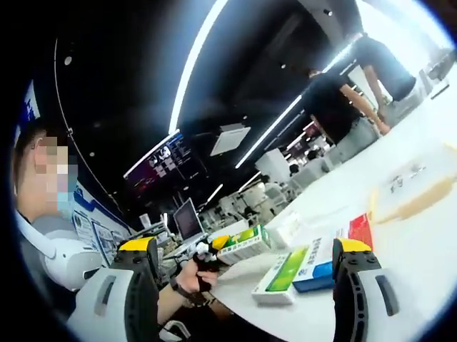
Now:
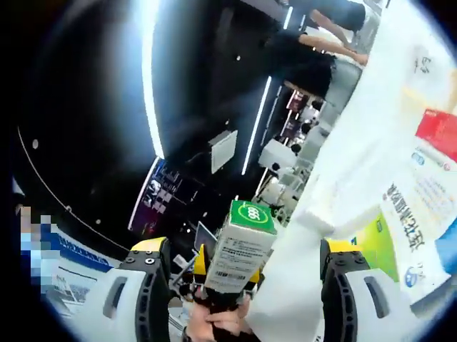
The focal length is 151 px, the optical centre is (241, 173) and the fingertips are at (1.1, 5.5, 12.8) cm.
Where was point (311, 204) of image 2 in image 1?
[281, 226]
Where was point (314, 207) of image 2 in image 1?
[281, 229]
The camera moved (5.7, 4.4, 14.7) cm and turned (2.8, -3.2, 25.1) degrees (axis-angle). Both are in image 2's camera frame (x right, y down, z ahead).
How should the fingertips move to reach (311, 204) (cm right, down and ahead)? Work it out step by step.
Match in image 1: (281, 226)
Lens distortion: small
Without the rotation = (281, 226) rotated by (-2.8, 3.2, -25.1) degrees = (312, 211)
Shift in y = 211 - 204 = 7 px, too small to triangulate
Depth by eye ≈ 24.6 cm
Right of the camera ≈ 12.6 cm
Down from the camera ≈ 5.6 cm
From the fingertips = (right, down, depth) - fingertips = (12.6, 5.6, 24.6) - (1.1, 5.5, 12.8) = (11.5, 0.1, 11.8) cm
Between the fingers? no
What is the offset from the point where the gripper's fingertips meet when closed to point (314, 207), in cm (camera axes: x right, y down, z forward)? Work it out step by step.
Match in image 1: (281, 229)
Lens distortion: small
Without the rotation = (281, 229) rotated by (-2.8, 3.2, -25.1) degrees = (313, 213)
Shift in y = 213 - 207 = 6 px, too small to triangulate
Depth by eye ≈ 24.1 cm
Right of the camera ≈ 13.0 cm
Down from the camera ≈ 6.1 cm
From the fingertips = (right, down, depth) - fingertips = (13.0, 6.1, 24.1) - (1.1, 5.5, 12.8) = (11.9, 0.6, 11.3) cm
Between the fingers? no
